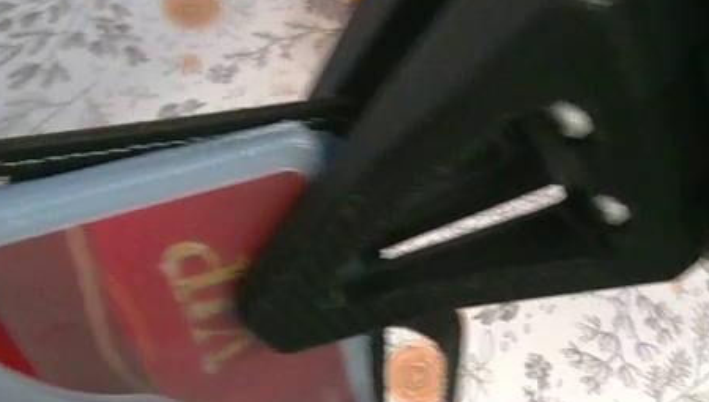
Measure the straight-line distance from the spot at <240, 385> to the spot at <227, 70>. In mm, please. -> 378 mm
Let me know the depth of the spot at <325, 29>. In mm, please. -> 523 mm
How far is the spot at <482, 257> from where the picture was taken? In mm, please. -> 120 mm
Between the spot at <227, 70> and the spot at <602, 271>, which is at greater depth? -> the spot at <227, 70>
From this vantage point, how far off is the spot at <292, 330>? In mm, please. -> 120 mm
Find the distance between the spot at <274, 363> and the camera. In mm, please. -> 131 mm
